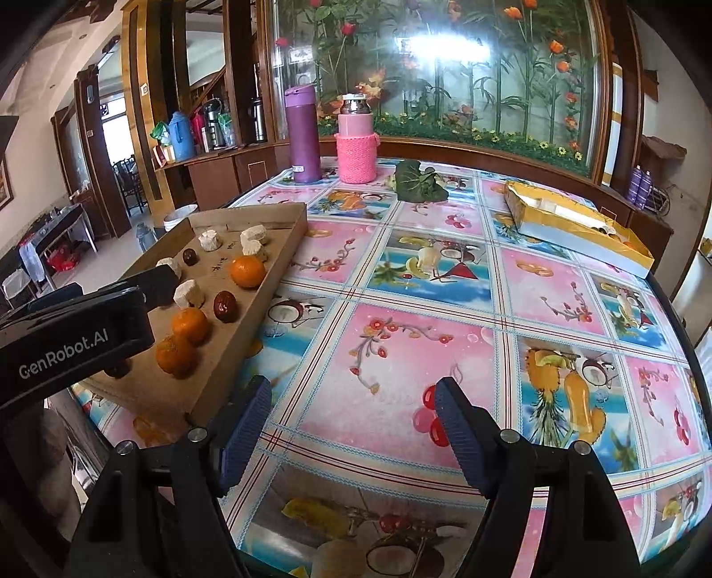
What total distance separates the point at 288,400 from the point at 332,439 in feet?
0.137

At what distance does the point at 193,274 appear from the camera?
291 mm

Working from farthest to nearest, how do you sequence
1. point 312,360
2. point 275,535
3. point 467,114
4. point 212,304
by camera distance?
1. point 467,114
2. point 212,304
3. point 312,360
4. point 275,535

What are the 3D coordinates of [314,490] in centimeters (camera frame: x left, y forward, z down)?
(2.1, 12.8, 10.4)

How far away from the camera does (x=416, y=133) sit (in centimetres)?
116.1

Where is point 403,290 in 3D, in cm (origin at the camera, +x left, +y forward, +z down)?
(-4.9, 26.0, -1.6)

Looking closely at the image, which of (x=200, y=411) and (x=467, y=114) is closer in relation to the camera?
(x=200, y=411)

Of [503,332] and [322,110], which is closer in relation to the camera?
[503,332]

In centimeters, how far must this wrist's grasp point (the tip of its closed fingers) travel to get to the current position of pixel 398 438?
5.7

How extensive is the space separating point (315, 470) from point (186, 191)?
2.353 meters

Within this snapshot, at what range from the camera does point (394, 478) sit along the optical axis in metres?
0.133

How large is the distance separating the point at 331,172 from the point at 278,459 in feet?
1.982

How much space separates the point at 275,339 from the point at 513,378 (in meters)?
0.193

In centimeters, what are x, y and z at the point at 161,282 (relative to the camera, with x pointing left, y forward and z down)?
(9.4, 11.1, -1.2)

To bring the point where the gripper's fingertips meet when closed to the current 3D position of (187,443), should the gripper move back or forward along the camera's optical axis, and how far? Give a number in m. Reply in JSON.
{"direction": "back", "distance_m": 0.064}

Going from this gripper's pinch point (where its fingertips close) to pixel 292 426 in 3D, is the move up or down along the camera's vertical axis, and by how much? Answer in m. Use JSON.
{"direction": "down", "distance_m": 0.041}

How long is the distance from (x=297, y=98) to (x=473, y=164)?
1.015 m

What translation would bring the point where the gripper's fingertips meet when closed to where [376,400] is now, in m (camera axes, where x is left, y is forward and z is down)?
(-0.015, 0.045, 0.026)

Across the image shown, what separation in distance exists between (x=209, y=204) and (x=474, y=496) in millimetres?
1913

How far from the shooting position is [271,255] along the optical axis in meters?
0.310

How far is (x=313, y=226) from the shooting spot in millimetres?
370

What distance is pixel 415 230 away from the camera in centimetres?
34.6

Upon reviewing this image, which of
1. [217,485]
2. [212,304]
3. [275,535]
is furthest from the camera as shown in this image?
[212,304]

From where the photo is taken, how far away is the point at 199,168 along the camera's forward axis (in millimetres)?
1363

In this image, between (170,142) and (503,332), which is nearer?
(503,332)

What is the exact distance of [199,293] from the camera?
24.1 cm

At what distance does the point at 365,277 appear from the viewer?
10.93 inches
